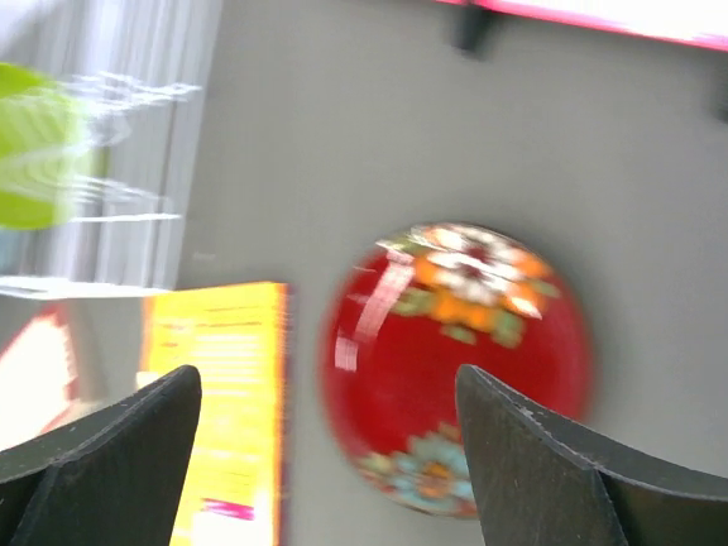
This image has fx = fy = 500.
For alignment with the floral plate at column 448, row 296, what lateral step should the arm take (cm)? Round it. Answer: Right: 7 cm.
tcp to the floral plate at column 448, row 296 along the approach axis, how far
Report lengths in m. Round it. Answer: Approx. 0.11 m.
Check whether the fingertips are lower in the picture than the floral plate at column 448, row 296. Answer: Yes.
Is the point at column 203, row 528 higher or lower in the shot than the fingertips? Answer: Lower.
